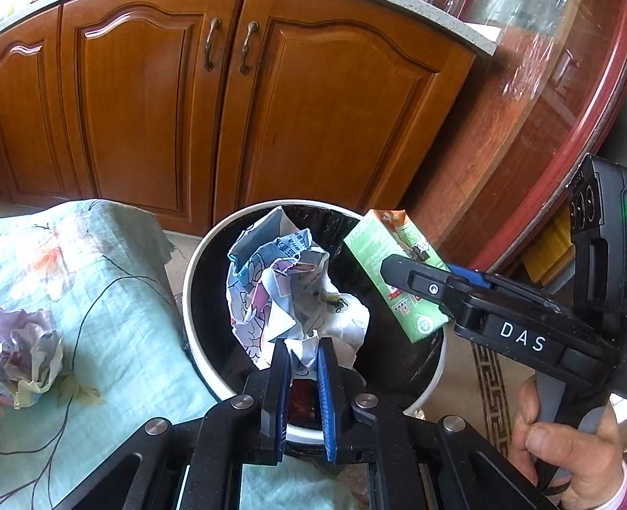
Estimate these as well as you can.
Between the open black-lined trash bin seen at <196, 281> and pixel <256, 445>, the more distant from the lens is the open black-lined trash bin seen at <196, 281>.
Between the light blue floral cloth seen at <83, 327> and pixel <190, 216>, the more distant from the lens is pixel <190, 216>.
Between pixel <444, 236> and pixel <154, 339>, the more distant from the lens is pixel <444, 236>.
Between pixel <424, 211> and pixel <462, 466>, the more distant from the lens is pixel <424, 211>.
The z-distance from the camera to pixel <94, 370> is 5 in.
